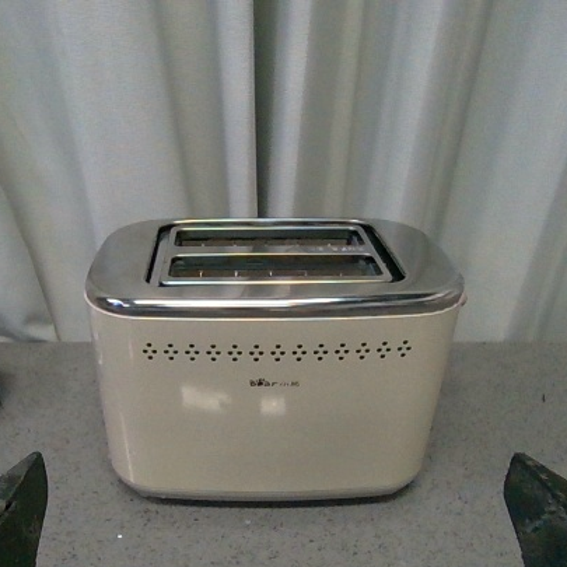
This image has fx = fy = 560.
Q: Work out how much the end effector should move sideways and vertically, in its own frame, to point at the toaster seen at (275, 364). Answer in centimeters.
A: Shift 2.6 cm to the right and 11.9 cm down.
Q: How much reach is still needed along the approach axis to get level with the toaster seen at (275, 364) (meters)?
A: Roughly 0.223 m ahead of the tips.
